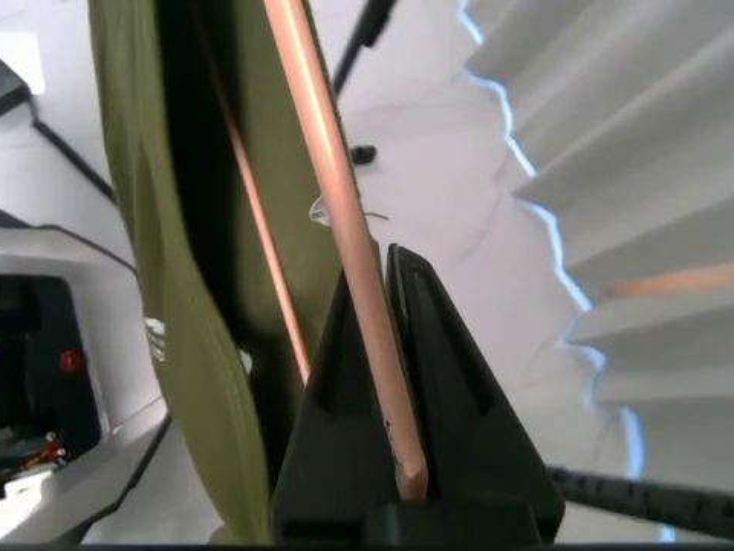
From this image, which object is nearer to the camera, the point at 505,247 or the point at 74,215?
the point at 74,215

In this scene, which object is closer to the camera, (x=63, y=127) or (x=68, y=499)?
(x=68, y=499)

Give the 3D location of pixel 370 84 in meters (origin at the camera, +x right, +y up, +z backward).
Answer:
(0.009, 0.517, -1.344)

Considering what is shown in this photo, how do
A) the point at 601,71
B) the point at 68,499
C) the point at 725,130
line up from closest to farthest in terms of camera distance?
the point at 68,499, the point at 725,130, the point at 601,71

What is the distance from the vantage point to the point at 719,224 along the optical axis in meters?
0.991

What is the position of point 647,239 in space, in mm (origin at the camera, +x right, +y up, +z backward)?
(628, 81, -1134)

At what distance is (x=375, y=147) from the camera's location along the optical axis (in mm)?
1256

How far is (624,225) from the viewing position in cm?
119.0

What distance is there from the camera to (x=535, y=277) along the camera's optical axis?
4.471 feet

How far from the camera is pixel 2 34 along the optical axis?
1025 millimetres

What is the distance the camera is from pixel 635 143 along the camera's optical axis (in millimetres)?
1117

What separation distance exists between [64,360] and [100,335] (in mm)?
61

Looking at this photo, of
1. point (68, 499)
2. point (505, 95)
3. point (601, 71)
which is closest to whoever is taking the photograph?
point (68, 499)

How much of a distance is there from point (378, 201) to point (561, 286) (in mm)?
565

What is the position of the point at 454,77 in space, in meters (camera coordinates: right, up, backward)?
(0.254, 0.576, -1.449)

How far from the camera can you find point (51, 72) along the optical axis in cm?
104.7

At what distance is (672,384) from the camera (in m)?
1.121

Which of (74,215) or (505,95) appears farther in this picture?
(505,95)

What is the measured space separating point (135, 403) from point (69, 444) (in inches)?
4.35

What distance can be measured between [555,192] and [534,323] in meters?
0.354

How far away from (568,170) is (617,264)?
262mm

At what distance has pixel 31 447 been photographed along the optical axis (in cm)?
76.2

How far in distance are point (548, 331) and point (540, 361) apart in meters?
0.088
